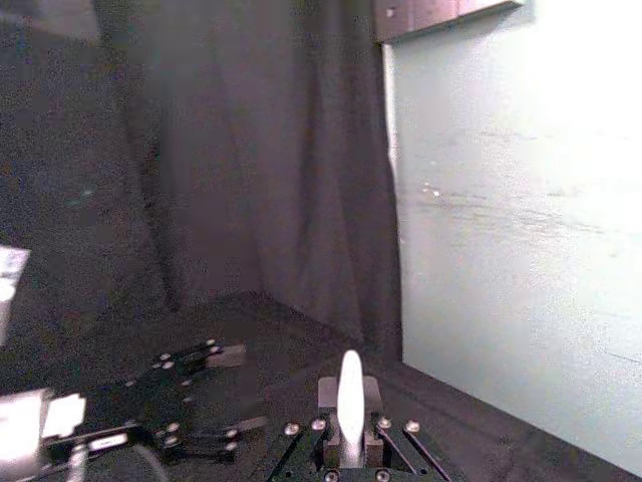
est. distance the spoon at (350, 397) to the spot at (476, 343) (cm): 73.7
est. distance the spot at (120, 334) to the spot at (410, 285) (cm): 59.9
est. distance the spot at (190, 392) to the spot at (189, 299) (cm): 50.7
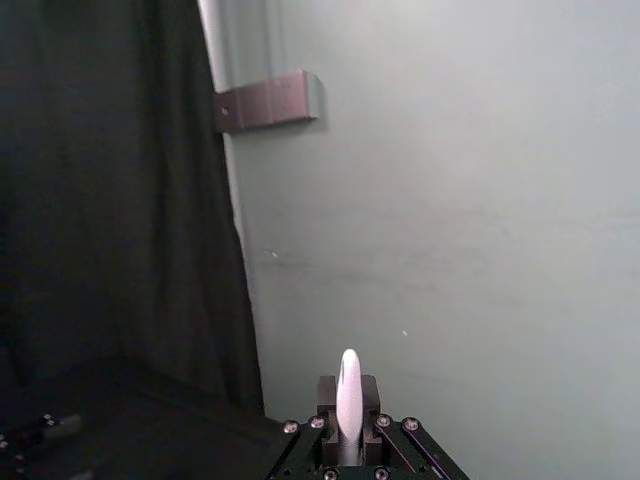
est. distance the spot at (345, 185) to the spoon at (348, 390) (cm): 67.1
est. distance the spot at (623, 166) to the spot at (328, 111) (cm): 49.3
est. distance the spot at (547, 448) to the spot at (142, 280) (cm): 87.3
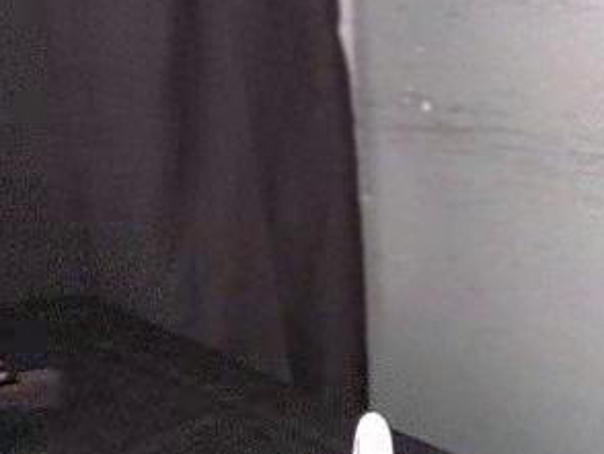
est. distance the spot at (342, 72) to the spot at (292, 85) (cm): 5.6
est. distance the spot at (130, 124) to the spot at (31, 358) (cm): 26.8
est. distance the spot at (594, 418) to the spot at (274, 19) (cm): 52.9
